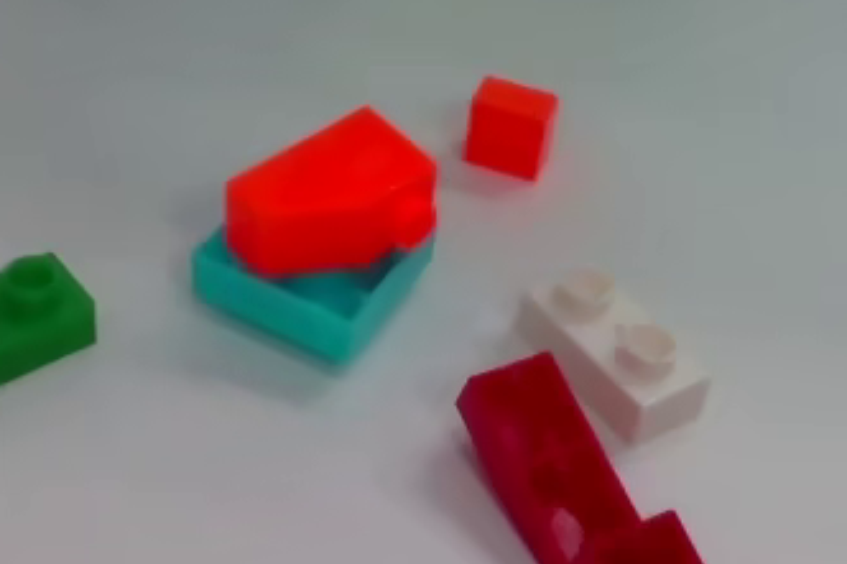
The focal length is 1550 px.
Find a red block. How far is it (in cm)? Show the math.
Location: (350, 197)
Opposite edges: (240, 258), (425, 156)
Size in pixels = √((425 − 240)² + (258 − 156)²) = 211 px
True size ≈ 3.6 cm
Distance = focal length × true size / size in pixels = 1550 × 3.6 / 211 = 26.4 cm
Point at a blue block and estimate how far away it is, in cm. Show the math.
Location: (327, 315)
Opposite edges: (196, 295), (400, 300)
Size in pixels = √((400 − 196)² + (300 − 295)²) = 204 px
True size ≈ 3.5 cm
Distance = focal length × true size / size in pixels = 1550 × 3.5 / 204 = 26.6 cm
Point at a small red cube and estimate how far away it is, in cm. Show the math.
Location: (508, 128)
Opposite edges: (499, 169), (520, 85)
Size in pixels = √((520 − 499)² + (169 − 85)²) = 87 px
True size ≈ 1.7 cm
Distance = focal length × true size / size in pixels = 1550 × 1.7 / 87 = 30.3 cm
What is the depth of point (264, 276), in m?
0.26
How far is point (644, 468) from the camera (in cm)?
24.9
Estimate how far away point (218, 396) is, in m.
0.25
